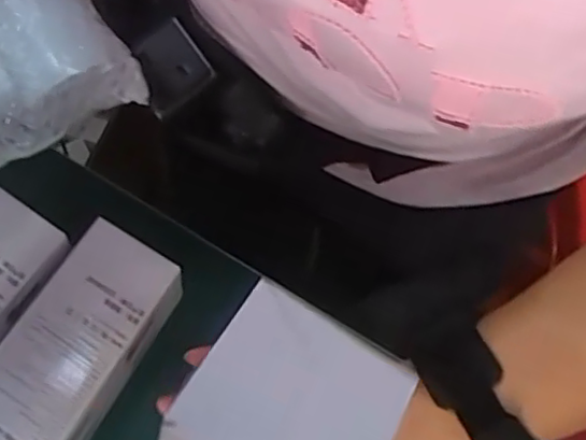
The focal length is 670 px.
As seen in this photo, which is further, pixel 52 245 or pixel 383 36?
pixel 52 245

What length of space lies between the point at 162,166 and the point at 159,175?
0.013 metres

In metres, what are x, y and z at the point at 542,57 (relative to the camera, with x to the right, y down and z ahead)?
(0.066, -0.044, 0.187)

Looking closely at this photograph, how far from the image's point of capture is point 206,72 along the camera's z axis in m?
0.396

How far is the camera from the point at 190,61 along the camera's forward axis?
394 millimetres

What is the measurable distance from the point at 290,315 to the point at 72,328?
21.6 cm

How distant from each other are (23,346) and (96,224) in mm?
95

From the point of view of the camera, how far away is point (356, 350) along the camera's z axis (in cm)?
27.7

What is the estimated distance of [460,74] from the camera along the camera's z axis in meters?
0.198

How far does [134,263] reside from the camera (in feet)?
1.501

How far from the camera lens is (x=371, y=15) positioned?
19.5cm

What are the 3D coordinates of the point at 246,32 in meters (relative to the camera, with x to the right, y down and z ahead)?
(-0.023, -0.095, 0.332)

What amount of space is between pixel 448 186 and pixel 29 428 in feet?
0.997

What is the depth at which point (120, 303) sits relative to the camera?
0.448 meters

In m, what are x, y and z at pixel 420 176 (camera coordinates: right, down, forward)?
(0.081, -0.029, 0.444)

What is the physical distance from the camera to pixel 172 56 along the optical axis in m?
0.395

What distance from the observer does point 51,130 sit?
30.4 centimetres

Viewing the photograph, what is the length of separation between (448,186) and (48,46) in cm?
27.2

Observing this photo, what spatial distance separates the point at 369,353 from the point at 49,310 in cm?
24.9
